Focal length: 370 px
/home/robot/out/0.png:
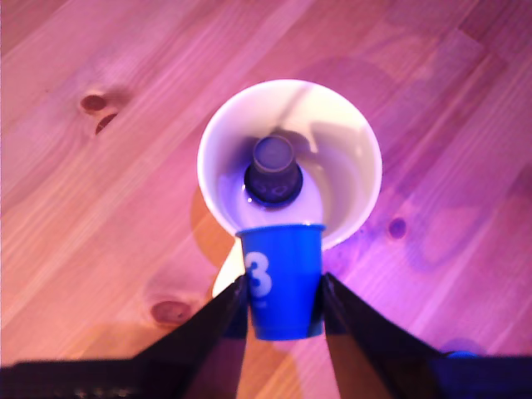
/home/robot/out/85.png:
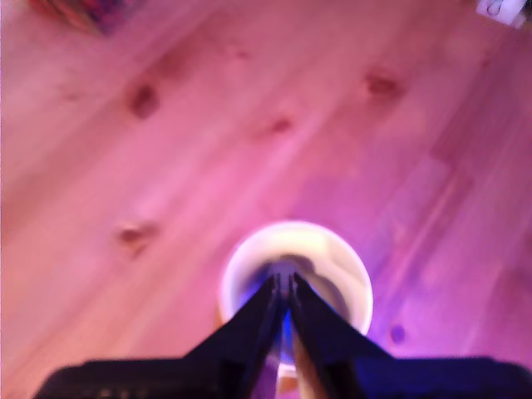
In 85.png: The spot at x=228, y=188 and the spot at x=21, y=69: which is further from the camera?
the spot at x=21, y=69
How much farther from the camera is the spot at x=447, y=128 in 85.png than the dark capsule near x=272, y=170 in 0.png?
14.3 centimeters
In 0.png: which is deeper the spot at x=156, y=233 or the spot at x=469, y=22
the spot at x=469, y=22
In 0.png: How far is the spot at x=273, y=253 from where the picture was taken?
approx. 11.5 centimeters
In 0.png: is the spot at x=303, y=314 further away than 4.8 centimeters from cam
yep
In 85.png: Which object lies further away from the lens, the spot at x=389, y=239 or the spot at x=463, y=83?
the spot at x=463, y=83
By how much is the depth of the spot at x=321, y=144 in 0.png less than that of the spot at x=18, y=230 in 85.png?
9.9 centimeters
